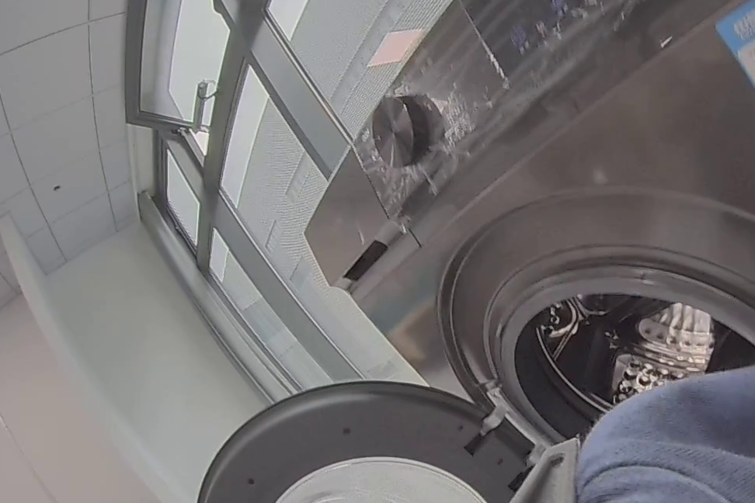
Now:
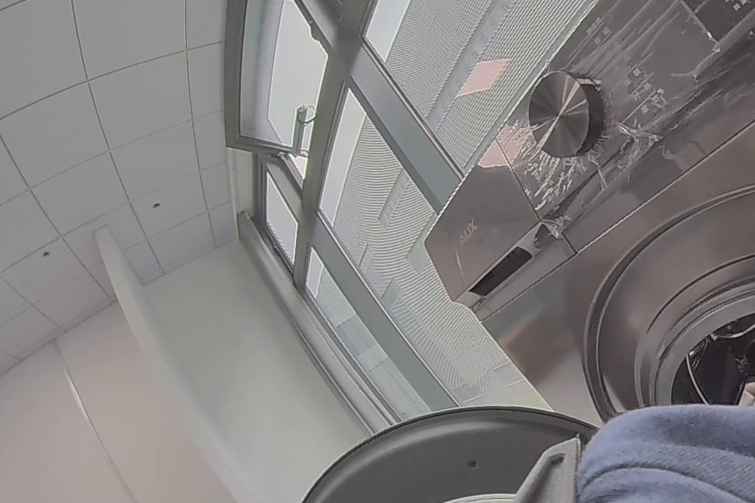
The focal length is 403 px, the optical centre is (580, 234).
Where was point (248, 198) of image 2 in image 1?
[148, 177]
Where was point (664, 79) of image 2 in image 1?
[469, 106]
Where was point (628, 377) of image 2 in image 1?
[481, 352]
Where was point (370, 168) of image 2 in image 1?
[275, 144]
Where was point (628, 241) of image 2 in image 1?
[459, 237]
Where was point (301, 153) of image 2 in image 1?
[202, 129]
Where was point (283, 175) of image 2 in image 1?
[184, 152]
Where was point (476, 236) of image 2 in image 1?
[342, 228]
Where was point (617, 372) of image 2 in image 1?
[473, 348]
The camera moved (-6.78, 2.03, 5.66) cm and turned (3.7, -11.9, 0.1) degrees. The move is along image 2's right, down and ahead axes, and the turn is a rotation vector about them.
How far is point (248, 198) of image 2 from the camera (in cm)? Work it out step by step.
Same point in image 1: (148, 177)
Lens distortion: too large to triangulate
Estimated depth ≈ 310.0 cm
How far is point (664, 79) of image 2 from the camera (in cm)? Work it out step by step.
Same point in image 1: (469, 106)
Lens distortion: too large to triangulate
Estimated depth ≈ 22.4 cm
